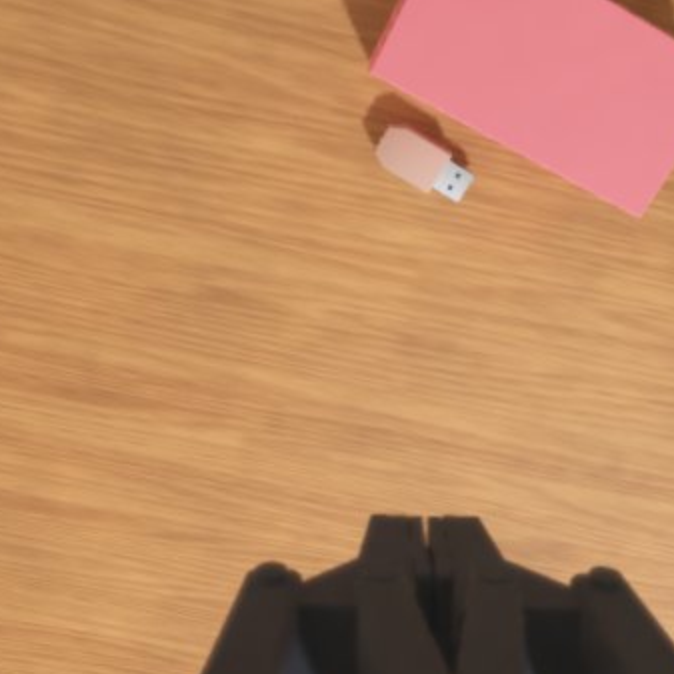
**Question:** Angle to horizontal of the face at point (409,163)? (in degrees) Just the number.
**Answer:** 0

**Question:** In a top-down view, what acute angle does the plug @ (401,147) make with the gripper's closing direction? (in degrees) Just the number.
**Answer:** 30

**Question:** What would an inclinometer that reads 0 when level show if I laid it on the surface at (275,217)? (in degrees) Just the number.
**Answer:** 0

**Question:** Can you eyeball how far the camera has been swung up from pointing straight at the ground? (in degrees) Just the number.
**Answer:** 24

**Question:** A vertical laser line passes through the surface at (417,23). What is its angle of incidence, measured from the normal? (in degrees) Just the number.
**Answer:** 0

